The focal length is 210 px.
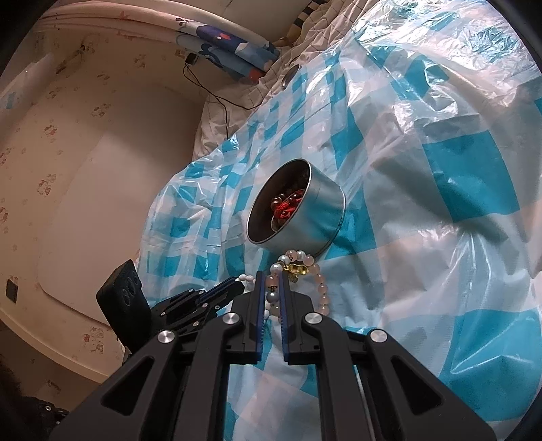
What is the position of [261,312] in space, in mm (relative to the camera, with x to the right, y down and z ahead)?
(-5, 37, 87)

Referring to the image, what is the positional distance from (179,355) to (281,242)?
0.430 feet

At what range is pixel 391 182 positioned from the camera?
0.407ft

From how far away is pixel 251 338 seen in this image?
7.1 cm

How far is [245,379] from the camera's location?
177 millimetres

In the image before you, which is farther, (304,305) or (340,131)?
(340,131)

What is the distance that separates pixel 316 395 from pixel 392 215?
0.133 m

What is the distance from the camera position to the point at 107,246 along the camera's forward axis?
681 mm

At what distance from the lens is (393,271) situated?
11.5cm

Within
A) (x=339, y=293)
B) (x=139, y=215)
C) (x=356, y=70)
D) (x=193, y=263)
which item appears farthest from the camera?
(x=139, y=215)

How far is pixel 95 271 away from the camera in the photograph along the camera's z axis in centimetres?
61.9

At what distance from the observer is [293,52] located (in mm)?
557

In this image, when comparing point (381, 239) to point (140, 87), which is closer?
point (381, 239)

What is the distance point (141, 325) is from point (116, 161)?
0.965 meters

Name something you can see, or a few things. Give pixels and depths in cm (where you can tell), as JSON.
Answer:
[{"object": "pink bracelet", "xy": [320, 287]}, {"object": "tin", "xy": [317, 217], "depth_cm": 17.1}]

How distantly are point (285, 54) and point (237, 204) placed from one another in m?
0.675

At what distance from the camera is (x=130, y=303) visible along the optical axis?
170 millimetres

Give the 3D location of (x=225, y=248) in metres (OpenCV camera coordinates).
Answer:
(-0.082, 0.036, 0.359)
